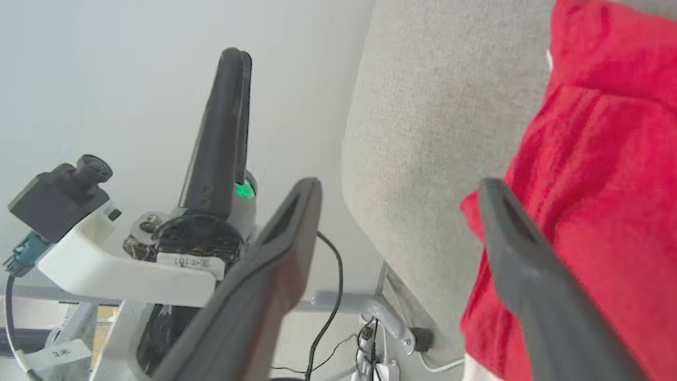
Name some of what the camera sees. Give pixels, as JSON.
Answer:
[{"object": "metal leg", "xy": [357, 302]}]

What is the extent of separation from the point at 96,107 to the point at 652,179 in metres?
0.69

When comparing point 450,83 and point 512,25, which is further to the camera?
point 450,83

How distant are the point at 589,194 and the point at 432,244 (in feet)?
0.44

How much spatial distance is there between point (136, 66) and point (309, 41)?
25.2 centimetres

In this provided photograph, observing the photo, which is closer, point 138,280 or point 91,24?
point 138,280

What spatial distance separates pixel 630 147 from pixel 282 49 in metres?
0.58

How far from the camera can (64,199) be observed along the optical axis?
0.23m

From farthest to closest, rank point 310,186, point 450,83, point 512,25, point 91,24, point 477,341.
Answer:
point 91,24, point 450,83, point 512,25, point 477,341, point 310,186

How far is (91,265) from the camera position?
221 millimetres

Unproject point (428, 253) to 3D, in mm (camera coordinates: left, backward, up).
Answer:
(-63, -277, -44)

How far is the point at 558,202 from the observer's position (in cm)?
15.3

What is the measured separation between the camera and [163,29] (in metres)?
0.60

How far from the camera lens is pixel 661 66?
12.1 centimetres

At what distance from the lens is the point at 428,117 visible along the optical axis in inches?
11.42

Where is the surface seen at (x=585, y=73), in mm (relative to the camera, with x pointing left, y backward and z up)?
(-100, -148, 47)

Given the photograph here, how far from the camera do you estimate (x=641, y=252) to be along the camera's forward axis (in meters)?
0.13

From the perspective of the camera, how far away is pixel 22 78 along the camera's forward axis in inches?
23.84
